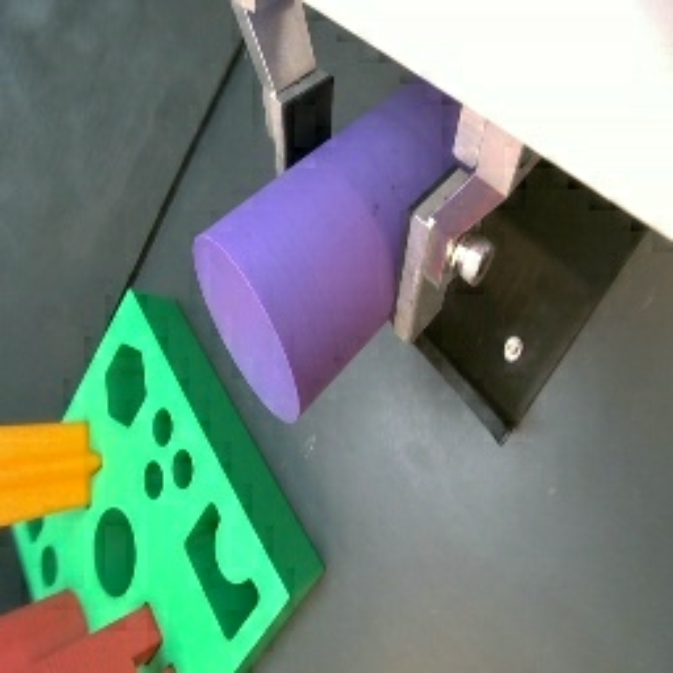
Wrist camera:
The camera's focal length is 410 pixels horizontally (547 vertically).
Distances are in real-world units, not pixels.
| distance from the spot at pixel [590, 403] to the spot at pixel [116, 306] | 41.7 cm |
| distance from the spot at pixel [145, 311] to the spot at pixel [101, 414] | 7.8 cm |
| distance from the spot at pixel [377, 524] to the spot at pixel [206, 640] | 13.3 cm |
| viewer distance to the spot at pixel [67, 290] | 40.2 cm |
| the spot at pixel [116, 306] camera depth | 42.2 cm |
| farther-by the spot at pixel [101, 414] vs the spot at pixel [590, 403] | 11.6 cm |
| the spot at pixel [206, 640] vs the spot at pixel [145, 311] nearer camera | the spot at pixel [206, 640] |
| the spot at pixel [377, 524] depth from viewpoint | 28.5 cm |
